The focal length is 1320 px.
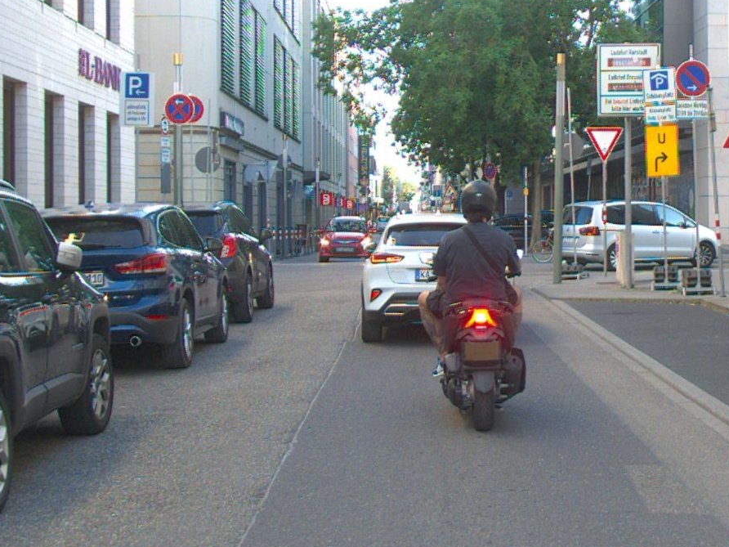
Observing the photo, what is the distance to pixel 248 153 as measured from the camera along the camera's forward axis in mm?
52297

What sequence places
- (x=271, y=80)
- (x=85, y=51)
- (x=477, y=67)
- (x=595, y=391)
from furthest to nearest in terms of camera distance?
1. (x=271, y=80)
2. (x=477, y=67)
3. (x=85, y=51)
4. (x=595, y=391)

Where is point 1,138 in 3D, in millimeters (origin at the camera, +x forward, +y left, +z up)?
(21709, 5760, 2060)

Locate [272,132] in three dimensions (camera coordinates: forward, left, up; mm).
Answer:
(61740, 4223, 6209)

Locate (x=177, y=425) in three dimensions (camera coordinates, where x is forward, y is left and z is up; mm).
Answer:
(9776, 1332, -1041)

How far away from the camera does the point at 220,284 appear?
51.3 feet

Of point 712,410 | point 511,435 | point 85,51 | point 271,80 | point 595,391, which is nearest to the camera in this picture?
point 511,435

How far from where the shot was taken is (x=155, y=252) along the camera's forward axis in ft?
42.1

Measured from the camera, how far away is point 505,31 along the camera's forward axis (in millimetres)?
43083

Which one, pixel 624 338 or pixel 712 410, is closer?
pixel 712 410

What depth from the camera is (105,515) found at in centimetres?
704

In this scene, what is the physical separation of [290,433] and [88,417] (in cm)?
136

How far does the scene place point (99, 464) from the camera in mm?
8415

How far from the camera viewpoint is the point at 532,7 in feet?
164

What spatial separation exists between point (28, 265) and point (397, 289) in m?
7.32

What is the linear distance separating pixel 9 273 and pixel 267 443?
7.22 feet

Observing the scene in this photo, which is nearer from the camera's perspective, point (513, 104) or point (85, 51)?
point (85, 51)

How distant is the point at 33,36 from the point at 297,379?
13.2 m

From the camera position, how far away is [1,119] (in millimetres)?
21684

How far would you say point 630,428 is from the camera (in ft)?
31.4

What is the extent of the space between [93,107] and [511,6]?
1876cm

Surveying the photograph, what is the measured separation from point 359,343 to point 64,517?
876 centimetres
